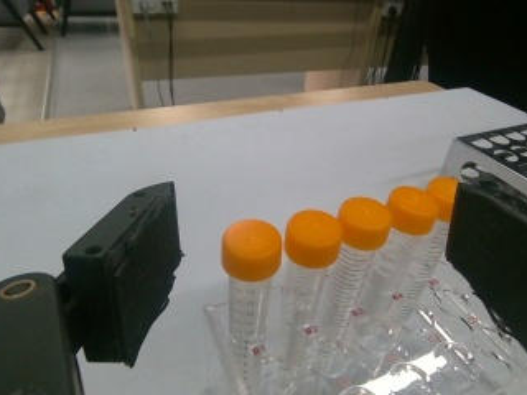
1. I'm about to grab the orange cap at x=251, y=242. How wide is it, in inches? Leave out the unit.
0.8
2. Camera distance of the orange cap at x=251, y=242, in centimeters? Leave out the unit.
11.9
